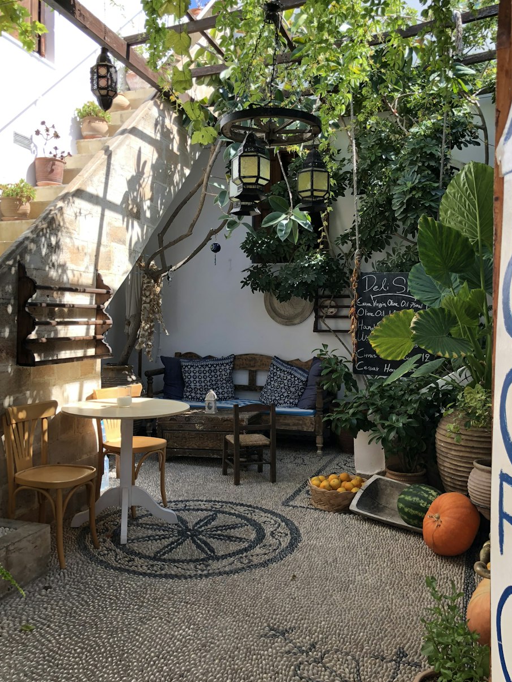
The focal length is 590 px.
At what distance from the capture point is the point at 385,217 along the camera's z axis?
20.4 ft

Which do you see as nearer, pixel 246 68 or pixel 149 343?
pixel 246 68

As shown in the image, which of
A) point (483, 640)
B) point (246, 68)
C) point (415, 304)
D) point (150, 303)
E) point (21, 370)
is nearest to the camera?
point (483, 640)

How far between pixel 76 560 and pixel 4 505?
58 centimetres

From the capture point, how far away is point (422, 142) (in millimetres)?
5700

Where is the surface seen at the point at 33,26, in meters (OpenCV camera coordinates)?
(-1.05, -1.49, 2.76)

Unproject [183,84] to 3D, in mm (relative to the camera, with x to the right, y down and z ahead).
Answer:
(-274, -976, 2220)

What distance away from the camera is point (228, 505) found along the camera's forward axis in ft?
15.0

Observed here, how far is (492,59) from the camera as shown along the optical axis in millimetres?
5533

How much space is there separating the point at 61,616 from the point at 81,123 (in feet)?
15.8

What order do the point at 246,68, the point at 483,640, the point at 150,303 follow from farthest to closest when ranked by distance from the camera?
the point at 150,303, the point at 246,68, the point at 483,640

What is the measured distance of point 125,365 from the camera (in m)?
6.39

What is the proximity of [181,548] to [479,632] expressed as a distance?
1.95 m

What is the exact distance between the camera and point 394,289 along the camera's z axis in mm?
5358

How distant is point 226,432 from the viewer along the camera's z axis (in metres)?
5.83

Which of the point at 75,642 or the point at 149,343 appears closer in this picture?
the point at 75,642

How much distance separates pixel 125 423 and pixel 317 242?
3682 mm

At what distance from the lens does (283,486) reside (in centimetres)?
515

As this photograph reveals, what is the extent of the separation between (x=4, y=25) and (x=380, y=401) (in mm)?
3439

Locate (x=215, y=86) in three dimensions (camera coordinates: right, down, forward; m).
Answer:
(-0.39, -2.49, 5.71)

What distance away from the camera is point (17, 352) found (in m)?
3.75

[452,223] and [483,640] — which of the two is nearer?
[483,640]

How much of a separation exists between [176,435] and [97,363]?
4.87 feet
